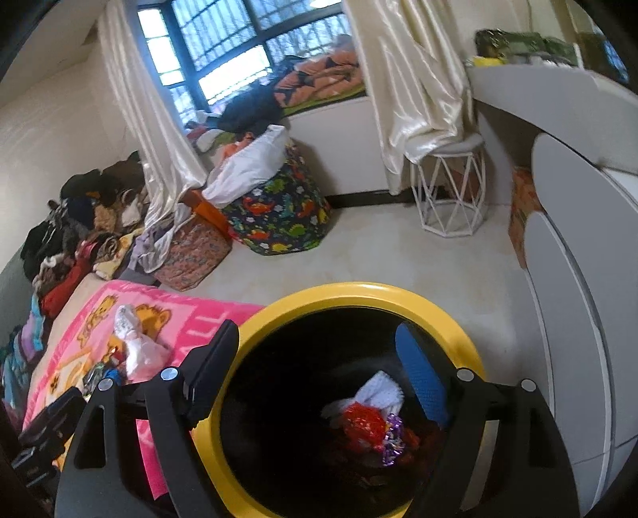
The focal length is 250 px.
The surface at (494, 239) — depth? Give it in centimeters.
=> 90 cm.
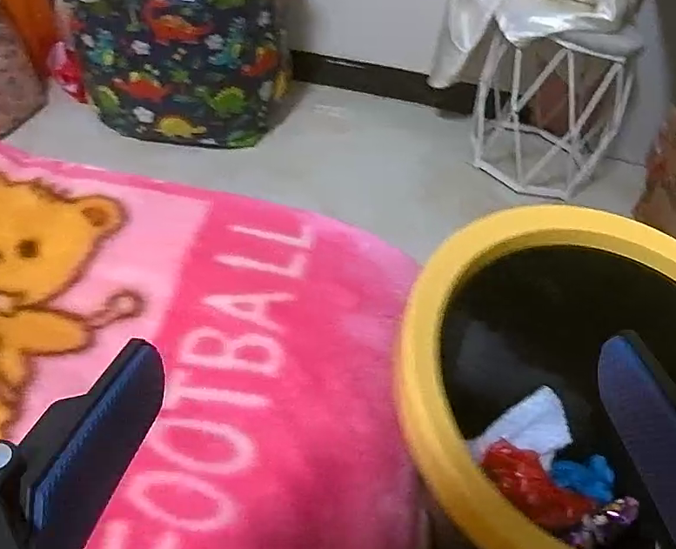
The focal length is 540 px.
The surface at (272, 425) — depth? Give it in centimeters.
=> 25 cm.
